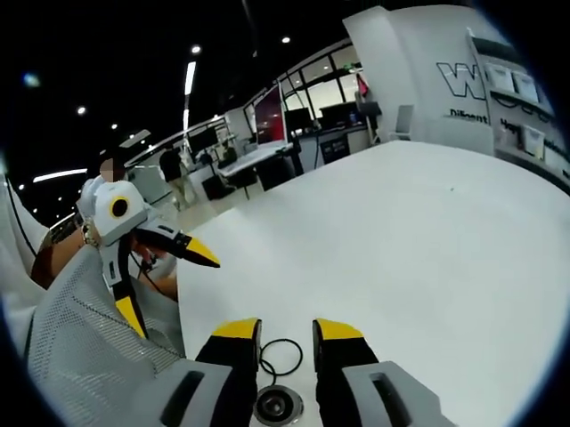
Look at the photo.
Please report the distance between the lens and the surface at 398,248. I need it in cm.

23.4 centimeters

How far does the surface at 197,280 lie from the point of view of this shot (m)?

0.302 meters

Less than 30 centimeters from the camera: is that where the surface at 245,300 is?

yes

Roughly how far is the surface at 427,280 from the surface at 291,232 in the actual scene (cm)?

24.6 centimeters

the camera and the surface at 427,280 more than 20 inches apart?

no

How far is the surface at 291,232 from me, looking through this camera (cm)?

35.2 centimeters

